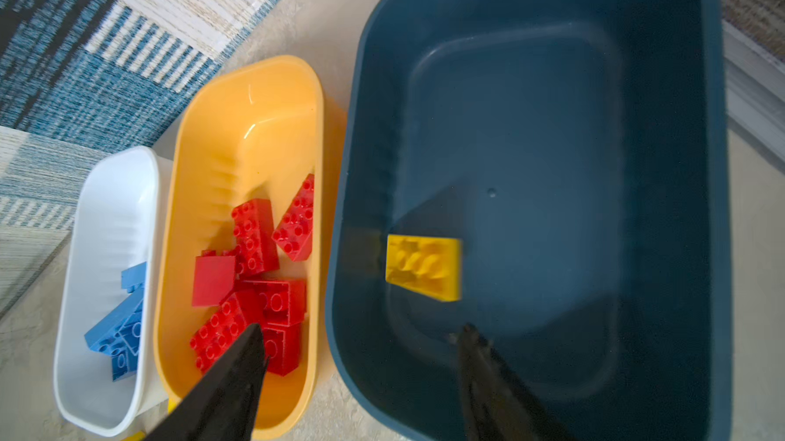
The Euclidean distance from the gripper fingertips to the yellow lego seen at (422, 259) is 9.8 centimeters.
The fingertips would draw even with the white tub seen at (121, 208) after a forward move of 26.2 centimeters.
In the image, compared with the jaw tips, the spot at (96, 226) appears higher.
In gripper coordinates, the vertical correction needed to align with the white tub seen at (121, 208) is 11.3 centimeters down.
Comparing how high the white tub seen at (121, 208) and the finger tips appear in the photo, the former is higher.
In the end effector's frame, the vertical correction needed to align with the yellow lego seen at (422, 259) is 3.7 centimeters down.
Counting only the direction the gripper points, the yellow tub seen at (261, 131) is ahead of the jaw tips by 23.7 centimeters.
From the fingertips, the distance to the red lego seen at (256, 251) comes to 19.3 centimeters.
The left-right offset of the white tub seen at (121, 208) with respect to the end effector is 30.1 centimeters left.
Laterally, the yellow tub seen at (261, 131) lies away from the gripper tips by 10.0 centimeters left.
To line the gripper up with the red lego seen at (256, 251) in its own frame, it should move 9.1 centimeters left and 8.6 centimeters down.
